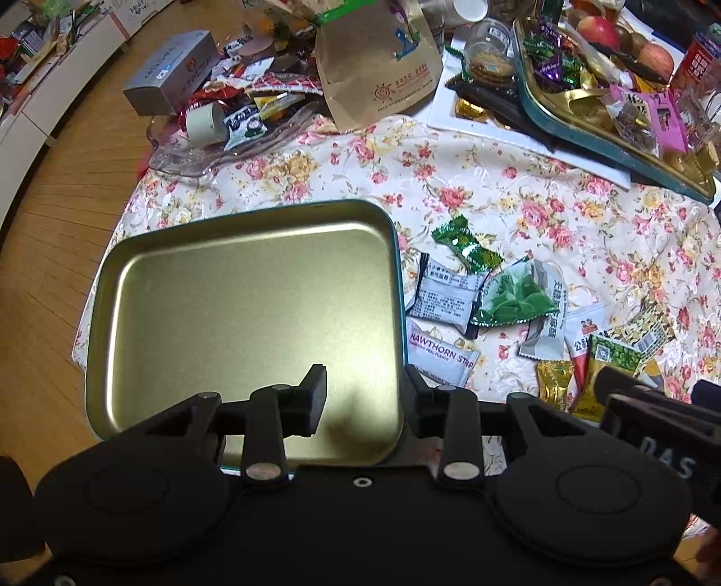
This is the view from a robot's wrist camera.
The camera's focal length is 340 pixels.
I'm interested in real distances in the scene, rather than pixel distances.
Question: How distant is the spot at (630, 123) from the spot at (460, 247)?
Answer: about 213 mm

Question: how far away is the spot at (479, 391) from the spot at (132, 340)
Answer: about 318 mm

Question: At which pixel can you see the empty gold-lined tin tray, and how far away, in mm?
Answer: (243, 288), 274 mm

